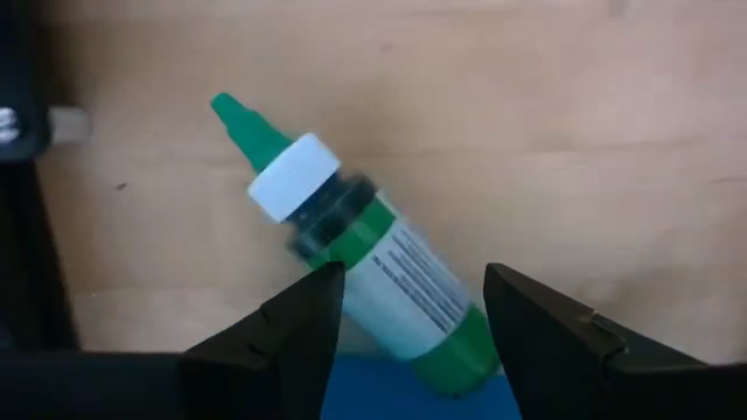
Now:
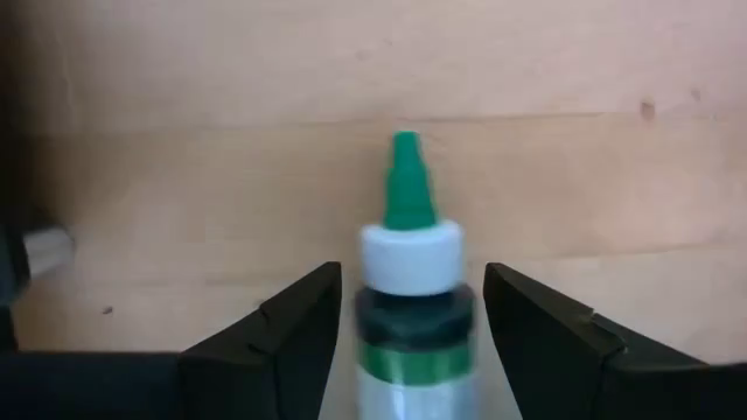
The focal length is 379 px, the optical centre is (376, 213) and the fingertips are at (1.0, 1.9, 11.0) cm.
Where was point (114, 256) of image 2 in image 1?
[126, 136]
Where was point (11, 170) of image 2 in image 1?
[37, 54]
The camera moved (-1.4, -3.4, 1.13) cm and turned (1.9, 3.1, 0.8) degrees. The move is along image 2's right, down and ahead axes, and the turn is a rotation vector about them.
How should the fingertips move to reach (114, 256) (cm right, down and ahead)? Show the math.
Same point in image 1: (126, 136)
Lens distortion: small
Corrected for the turn = (126, 136) rotated by (-1.9, -3.1, -0.8) degrees = (96, 150)
Parallax in y = 150 − 256 = -106 px
Pixels from centre = 150 − 213 = -63 px
Depth = (focal length × move down − pixels from centre × move ahead) / parallax = (379 × (-3.4) − (-63) × 1.13) / (-106) = (-1288.6 − (-71.19)) / (-106) = -1217.41 / (-106) = 11.5 cm
Right of the camera = (x − centre x) × depth / focal length = (114 − 376) × 11.5 / 379 = -7.9 cm
Down from the camera = (y − centre y) × depth / focal length = (256 − 213) × 11.5 / 379 = 1.3 cm
From the fingertips = (right, down, depth) − fingertips = (-7.9, 1.3, 11.5) − (1.0, 1.9, 11.0) = (-8.9, -0.6, 0.5) cm
Between the fingers? no
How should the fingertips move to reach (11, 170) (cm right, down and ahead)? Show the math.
Same point in image 1: (37, 54)
Lens distortion: small
Corrected for the turn = (37, 54) rotated by (-1.9, -3.1, -0.8) degrees = (1, 66)
Parallax in y = 66 − 170 = -104 px
Pixels from centre = 66 − 213 = -147 px
Depth = (focal length × move down − pixels from centre × move ahead) / parallax = (379 × (-3.4) − (-147) × 1.13) / (-104) = (-1288.6 − (-166.11)) / (-104) = -1122.49 / (-104) = 10.8 cm
Right of the camera ≈ -10.6 cm
Down from the camera ≈ -1.2 cm
From the fingertips = (right, down, depth) − fingertips = (-10.6, -1.2, 10.8) − (1.0, 1.9, 11.0) = (-11.6, -3.1, -0.2) cm
Between the fingers? no
